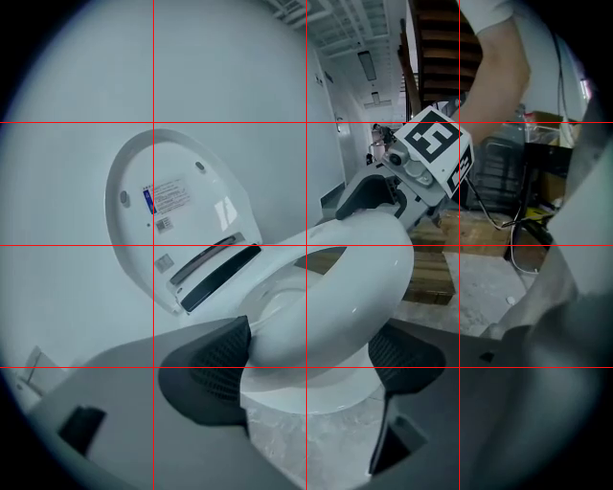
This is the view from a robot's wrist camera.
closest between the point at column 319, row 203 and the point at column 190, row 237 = The point at column 190, row 237.
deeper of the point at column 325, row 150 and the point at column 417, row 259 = The point at column 325, row 150.
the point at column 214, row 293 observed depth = 34.7cm.
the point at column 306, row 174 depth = 117.6cm.
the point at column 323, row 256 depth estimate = 110.5cm.
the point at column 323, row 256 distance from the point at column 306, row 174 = 71.2cm.
